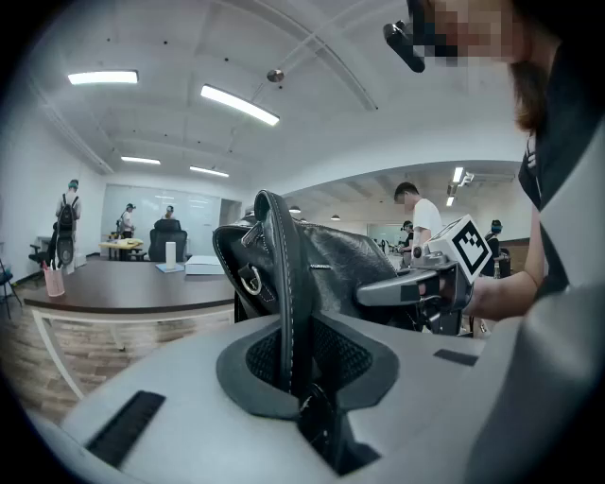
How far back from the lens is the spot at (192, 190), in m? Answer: The camera is 4.386 metres from the spot at (192, 190).
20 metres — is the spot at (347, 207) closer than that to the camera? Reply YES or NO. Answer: YES.
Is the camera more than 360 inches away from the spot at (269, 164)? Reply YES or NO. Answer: NO.
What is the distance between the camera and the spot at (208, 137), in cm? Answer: Close to 327.6 centimetres.
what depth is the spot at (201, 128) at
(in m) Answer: Its depth is about 2.832 metres.
